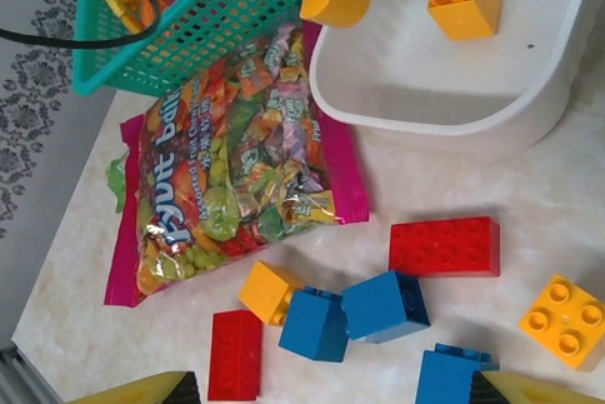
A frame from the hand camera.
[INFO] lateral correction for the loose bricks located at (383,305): right
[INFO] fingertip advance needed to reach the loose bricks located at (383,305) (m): 0.165
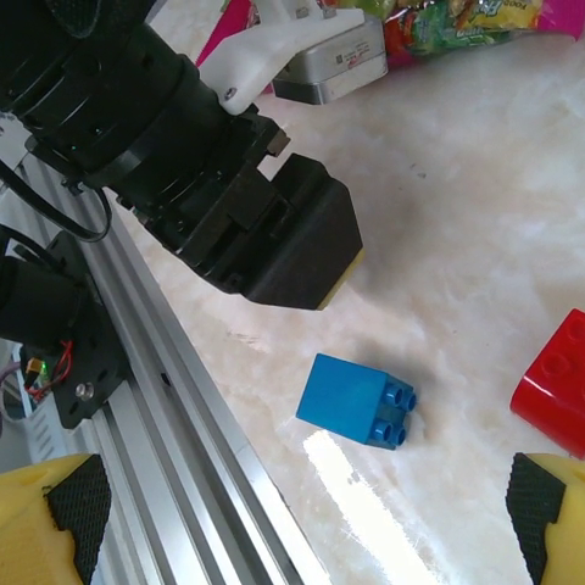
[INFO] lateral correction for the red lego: right
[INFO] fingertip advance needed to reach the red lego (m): 0.076
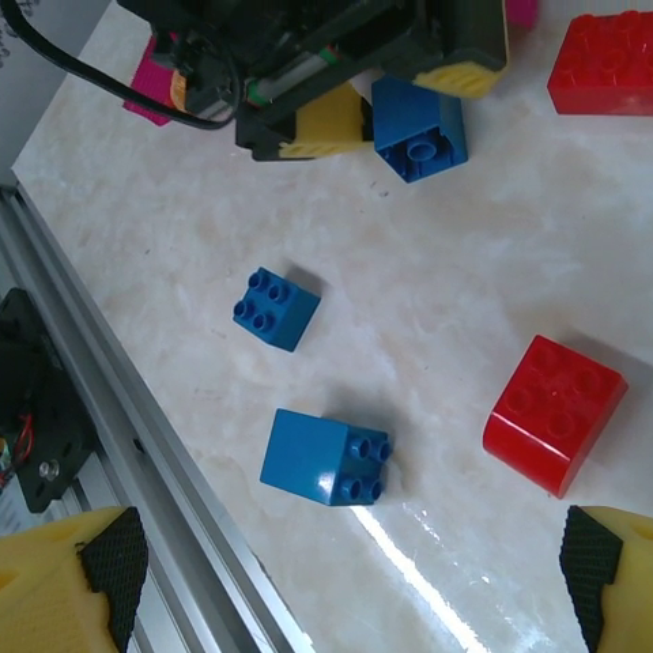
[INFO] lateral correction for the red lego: right
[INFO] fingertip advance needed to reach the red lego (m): 0.081
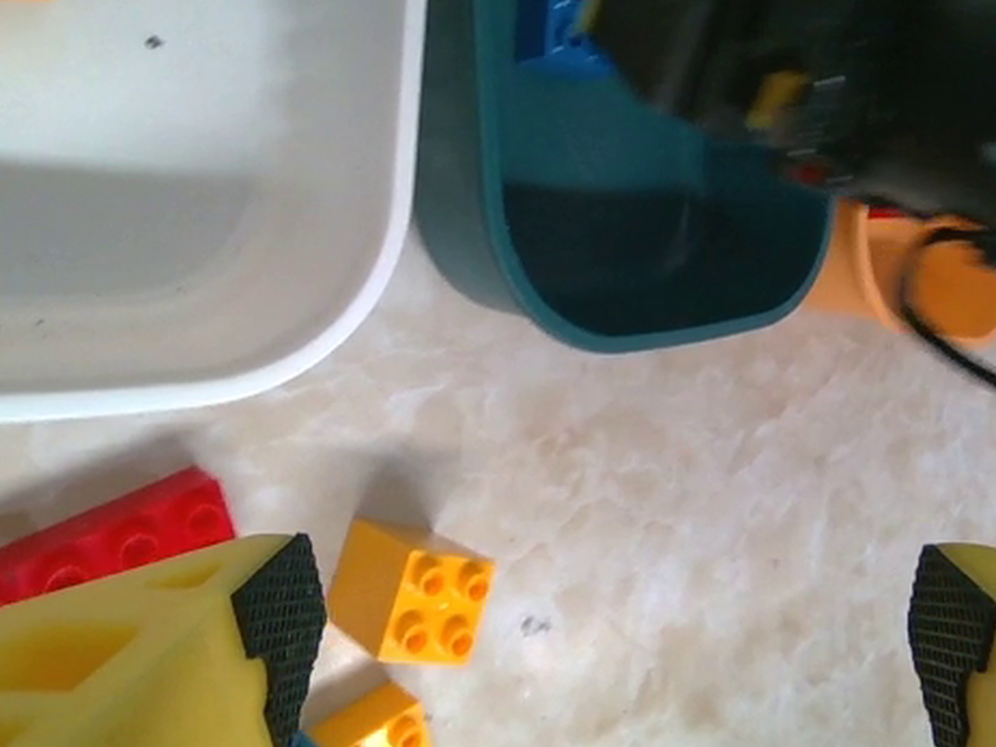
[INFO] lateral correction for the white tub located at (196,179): left
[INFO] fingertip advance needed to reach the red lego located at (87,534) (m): 0.085
